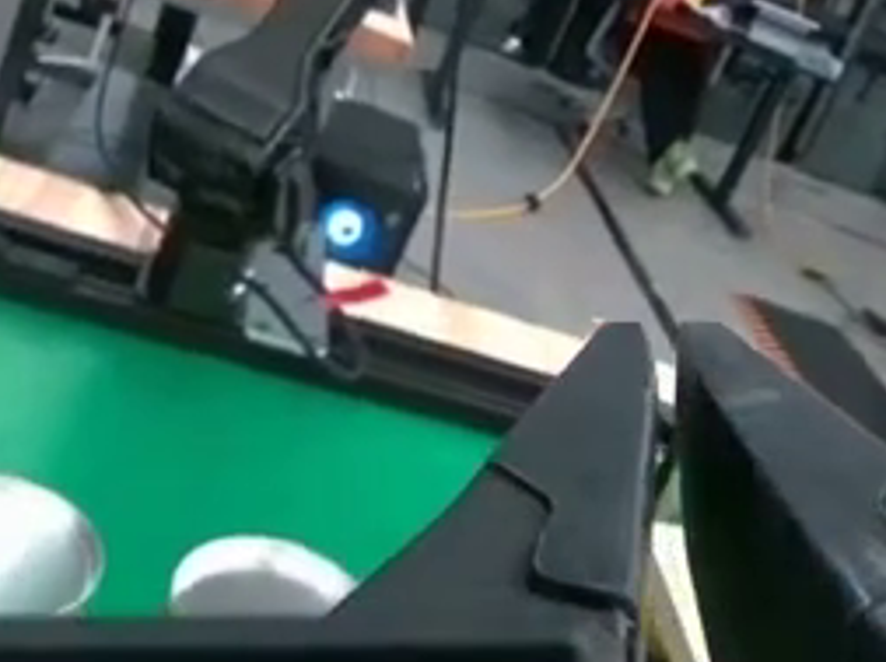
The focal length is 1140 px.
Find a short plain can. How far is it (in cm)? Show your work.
Pixel: (246, 576)
Edges: (173, 576), (348, 576)
Span in the image = 348 - 173 = 175 px
True span: about 6.3 cm
Depth = focal length * true span / span in the image = 1140 * 6.3 / 175 = 41.0 cm
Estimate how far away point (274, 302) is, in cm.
69.1
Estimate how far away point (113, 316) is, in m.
0.66
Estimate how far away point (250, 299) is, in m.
0.69
